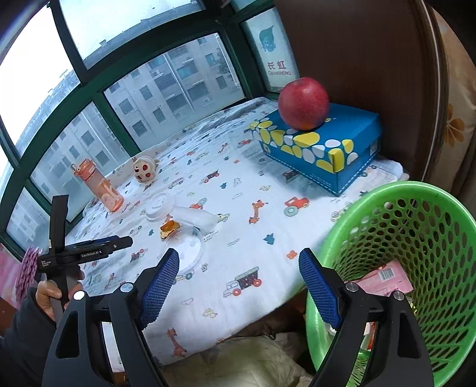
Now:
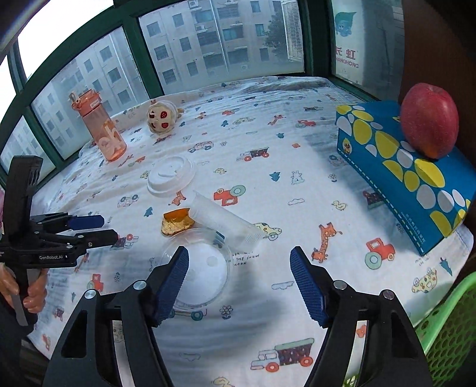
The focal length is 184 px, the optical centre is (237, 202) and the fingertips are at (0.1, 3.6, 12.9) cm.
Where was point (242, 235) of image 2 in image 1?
[208, 223]
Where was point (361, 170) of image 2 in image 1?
[280, 160]
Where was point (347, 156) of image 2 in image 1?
[270, 155]
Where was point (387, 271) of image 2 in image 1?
[304, 214]
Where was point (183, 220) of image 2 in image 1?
[173, 226]
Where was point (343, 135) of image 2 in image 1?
[261, 142]
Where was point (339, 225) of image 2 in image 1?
[265, 199]
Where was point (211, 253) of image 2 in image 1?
[192, 239]
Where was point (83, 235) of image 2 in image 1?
[109, 240]
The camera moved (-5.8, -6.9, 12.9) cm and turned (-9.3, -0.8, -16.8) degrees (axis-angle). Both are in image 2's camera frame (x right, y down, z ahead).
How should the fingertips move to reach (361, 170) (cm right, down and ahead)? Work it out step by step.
In image 1: (280, 160)
Lens distortion: too large to triangulate
Estimated depth ≈ 22.1 cm
Right of the camera ≈ 18.1 cm
Down from the camera ≈ -4.8 cm
Offset = (right, down, depth) - fingertips = (18.1, -4.8, 22.1) - (0.1, 3.6, 12.9) = (18.0, -8.4, 9.2) cm
Is that point where the fingertips would close? no
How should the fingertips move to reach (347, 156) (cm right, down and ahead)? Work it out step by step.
In image 1: (270, 155)
Lens distortion: too large to triangulate
Estimated depth ≈ 24.2 cm
Right of the camera ≈ 17.2 cm
Down from the camera ≈ -7.2 cm
Offset = (right, down, depth) - fingertips = (17.2, -7.2, 24.2) - (0.1, 3.6, 12.9) = (17.1, -10.8, 11.3) cm
Is that point where the fingertips would close? no
